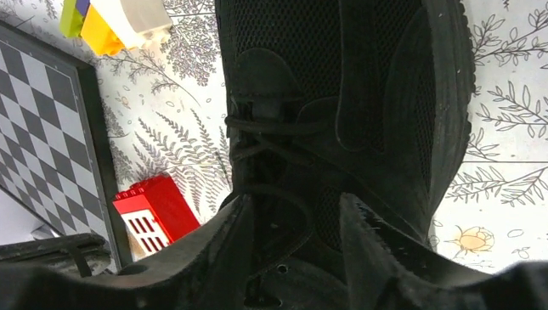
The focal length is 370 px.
(1) Which is closest to the camera between pixel column 477, row 109 and pixel column 148, row 143?
Solution: pixel column 477, row 109
(2) Let me know the depth of pixel column 189, row 35. A rough figure will do.
Solution: 10 in
(3) which is deeper pixel column 304, row 257 or pixel column 458, row 183
Solution: pixel column 458, row 183
